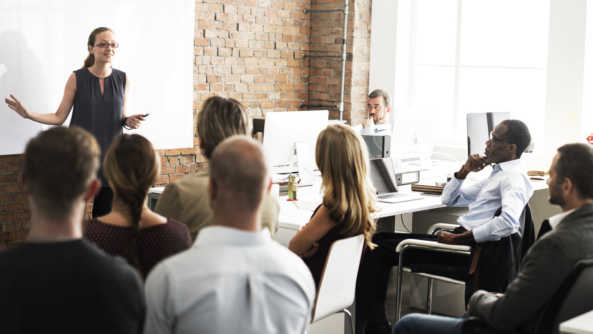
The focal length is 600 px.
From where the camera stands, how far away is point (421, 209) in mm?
3330

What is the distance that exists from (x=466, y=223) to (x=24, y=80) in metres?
3.05

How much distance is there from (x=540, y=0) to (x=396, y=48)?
146cm

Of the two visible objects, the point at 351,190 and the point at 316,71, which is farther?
the point at 316,71

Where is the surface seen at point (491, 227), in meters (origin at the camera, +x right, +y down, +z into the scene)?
(0.86, 0.26, 2.65)

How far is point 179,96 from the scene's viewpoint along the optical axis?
5180mm

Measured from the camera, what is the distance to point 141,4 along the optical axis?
15.7 ft

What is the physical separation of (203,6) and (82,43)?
50.2 inches

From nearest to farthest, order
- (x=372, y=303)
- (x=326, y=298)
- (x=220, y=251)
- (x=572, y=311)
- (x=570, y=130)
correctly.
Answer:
(x=220, y=251) → (x=572, y=311) → (x=326, y=298) → (x=372, y=303) → (x=570, y=130)

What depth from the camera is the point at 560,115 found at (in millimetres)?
5355

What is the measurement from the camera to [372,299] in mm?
2887

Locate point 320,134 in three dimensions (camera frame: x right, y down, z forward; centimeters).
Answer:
(9, -12, 231)

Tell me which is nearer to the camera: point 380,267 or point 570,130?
point 380,267

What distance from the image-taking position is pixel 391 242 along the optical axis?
3107 millimetres

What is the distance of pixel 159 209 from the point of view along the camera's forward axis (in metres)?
1.91

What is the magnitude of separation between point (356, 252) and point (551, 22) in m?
4.03

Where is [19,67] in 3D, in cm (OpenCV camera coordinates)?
(-187, -67, 406)

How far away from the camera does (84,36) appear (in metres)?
4.43

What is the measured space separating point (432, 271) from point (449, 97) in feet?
12.7

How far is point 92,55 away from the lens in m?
3.64

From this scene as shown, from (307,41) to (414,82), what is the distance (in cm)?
127

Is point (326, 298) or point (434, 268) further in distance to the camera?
point (434, 268)

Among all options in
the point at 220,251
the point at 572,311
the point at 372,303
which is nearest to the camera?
the point at 220,251
